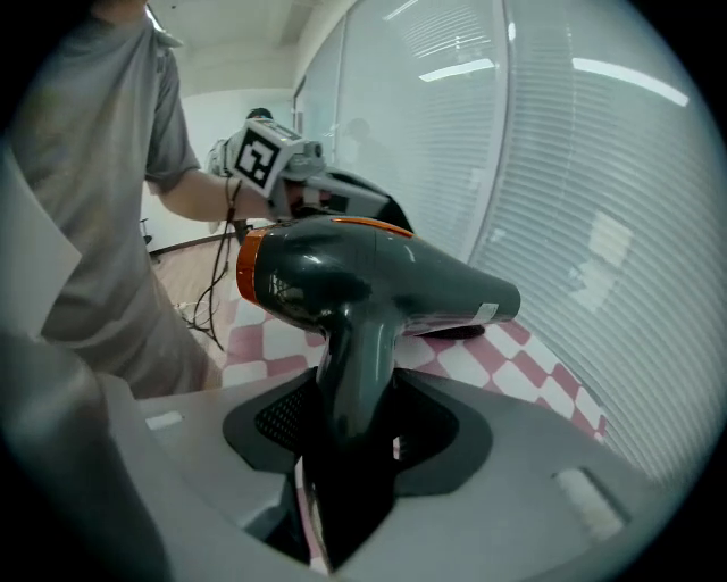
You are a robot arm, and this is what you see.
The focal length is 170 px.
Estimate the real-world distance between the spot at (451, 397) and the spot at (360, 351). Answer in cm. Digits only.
5.0
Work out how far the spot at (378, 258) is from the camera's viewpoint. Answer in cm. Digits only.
9.9
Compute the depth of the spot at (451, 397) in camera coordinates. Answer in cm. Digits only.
6.4
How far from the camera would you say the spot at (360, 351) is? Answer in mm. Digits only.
89
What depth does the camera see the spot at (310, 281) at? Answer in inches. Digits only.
3.7
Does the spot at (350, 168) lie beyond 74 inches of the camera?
no
